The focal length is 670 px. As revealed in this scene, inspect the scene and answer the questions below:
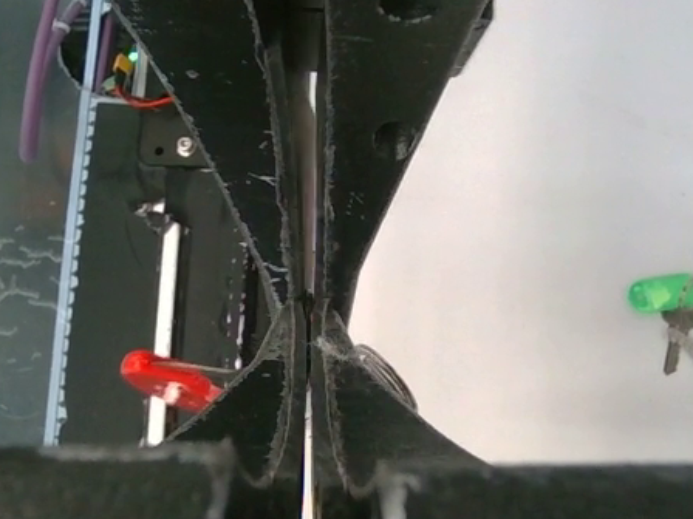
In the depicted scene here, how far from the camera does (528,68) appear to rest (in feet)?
1.558

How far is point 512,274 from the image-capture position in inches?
17.85

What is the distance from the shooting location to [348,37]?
0.298 feet

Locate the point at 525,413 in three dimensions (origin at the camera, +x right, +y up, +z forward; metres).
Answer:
(0.115, -0.099, 0.440)

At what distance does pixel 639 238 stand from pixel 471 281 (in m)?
0.117

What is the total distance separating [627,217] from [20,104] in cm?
43.4

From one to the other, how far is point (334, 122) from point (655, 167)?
413 mm

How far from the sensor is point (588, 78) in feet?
1.553

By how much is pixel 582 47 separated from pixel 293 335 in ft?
1.414

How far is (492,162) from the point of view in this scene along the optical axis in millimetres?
465

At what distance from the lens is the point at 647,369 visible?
443 mm

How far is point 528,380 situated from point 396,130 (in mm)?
361

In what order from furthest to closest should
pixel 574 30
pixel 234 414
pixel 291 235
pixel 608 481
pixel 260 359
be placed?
pixel 574 30 > pixel 291 235 > pixel 260 359 > pixel 234 414 > pixel 608 481

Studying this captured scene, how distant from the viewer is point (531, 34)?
0.479 m

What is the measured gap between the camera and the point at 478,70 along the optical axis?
47.5 centimetres

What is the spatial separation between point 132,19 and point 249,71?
0.76 inches

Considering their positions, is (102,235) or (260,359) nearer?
(260,359)

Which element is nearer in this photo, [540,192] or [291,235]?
[291,235]

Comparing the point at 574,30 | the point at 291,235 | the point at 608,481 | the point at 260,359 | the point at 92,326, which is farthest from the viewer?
the point at 574,30

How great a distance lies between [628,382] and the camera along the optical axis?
442 mm

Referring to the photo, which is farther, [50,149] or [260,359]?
[50,149]

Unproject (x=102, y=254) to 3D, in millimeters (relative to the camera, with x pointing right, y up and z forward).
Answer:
(-168, 4, 452)

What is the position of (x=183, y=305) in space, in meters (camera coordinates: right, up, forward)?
(-0.111, -0.031, 0.450)
